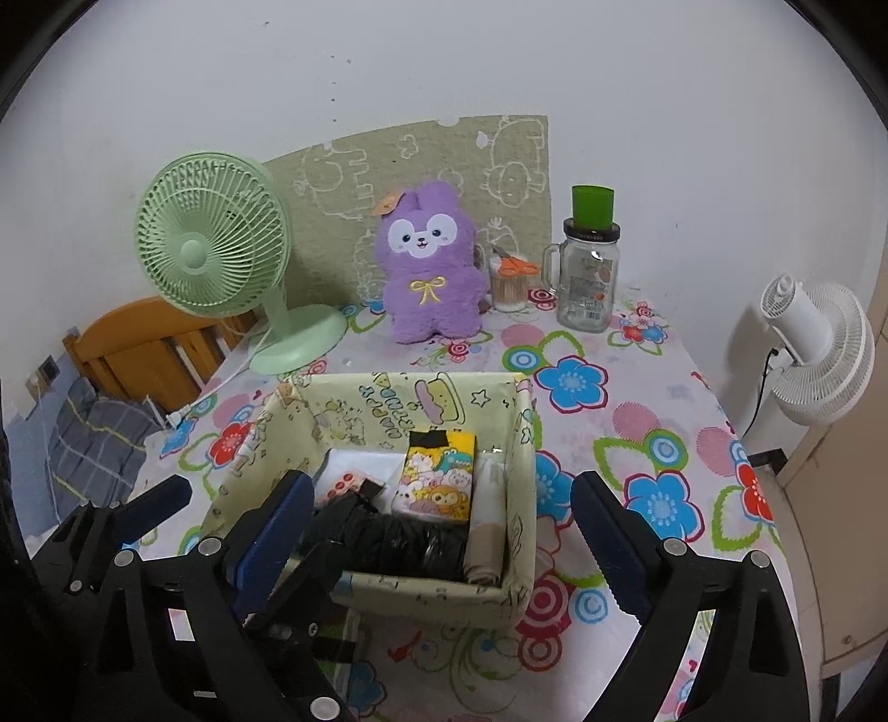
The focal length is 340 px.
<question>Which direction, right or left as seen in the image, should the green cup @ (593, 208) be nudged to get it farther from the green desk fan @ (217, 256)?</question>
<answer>right</answer>
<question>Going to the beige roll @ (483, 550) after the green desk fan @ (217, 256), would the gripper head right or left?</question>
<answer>right</answer>
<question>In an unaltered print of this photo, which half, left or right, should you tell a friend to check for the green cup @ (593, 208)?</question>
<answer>right</answer>
